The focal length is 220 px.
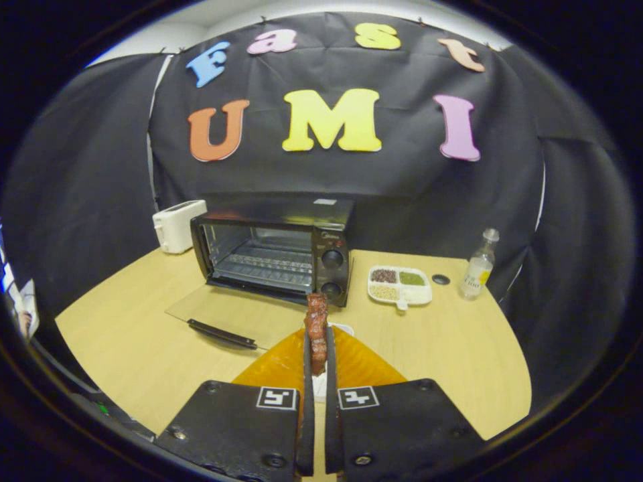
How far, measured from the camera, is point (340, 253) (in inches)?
13.97

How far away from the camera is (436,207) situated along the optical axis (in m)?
0.682

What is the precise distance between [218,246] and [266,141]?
499 mm

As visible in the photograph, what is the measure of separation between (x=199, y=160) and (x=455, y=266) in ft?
3.540

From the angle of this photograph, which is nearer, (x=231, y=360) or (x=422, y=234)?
(x=231, y=360)

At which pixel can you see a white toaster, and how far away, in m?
(179, 225), 0.613 m

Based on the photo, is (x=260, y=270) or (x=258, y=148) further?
(x=258, y=148)

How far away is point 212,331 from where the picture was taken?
0.292m

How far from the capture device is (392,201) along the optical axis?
0.706 meters

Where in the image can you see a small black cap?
(441, 279)

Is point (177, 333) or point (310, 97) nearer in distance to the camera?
point (177, 333)

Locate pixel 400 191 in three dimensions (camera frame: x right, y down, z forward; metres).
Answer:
(0.269, -0.196, 0.687)

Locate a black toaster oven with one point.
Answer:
(277, 254)

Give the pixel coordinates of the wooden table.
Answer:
[153,348]

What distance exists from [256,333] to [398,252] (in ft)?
1.995

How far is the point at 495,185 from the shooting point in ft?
1.890

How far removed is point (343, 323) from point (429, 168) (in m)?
0.616

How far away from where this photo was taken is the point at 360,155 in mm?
672

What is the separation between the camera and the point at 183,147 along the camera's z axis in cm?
74.9

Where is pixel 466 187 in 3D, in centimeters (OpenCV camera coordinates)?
(51.7, -22.0, 61.8)

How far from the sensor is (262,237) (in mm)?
632

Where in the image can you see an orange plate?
[361, 365]

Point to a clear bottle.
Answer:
[480, 264]
